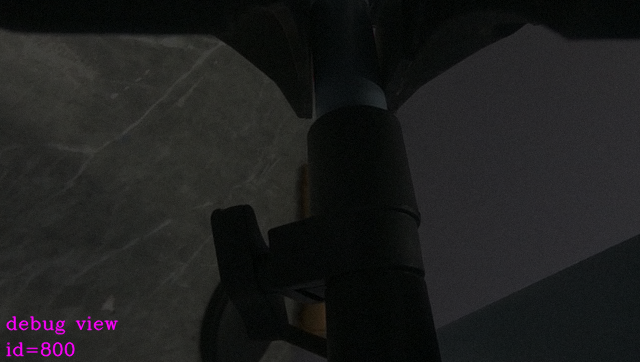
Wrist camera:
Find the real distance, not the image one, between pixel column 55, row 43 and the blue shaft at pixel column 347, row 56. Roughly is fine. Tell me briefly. Estimated: 191 mm.
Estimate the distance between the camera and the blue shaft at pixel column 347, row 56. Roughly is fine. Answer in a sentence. It's 113 mm away.
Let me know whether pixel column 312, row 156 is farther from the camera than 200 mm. Nope
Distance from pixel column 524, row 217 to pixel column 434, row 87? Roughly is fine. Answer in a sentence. They're about 276 mm apart.
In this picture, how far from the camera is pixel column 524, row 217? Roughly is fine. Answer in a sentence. That's 587 mm.
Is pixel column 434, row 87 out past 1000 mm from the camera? Nope
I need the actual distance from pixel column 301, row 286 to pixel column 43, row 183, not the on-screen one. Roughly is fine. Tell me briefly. Around 206 mm, point to point.
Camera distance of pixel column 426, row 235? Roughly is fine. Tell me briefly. 621 mm from the camera.
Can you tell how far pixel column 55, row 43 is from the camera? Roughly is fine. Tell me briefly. 228 mm.
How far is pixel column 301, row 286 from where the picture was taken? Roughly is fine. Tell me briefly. 92 mm from the camera.
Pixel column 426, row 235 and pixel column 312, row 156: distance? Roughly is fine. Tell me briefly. 547 mm or so.
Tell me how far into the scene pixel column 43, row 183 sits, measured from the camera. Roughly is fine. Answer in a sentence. Its depth is about 236 mm.
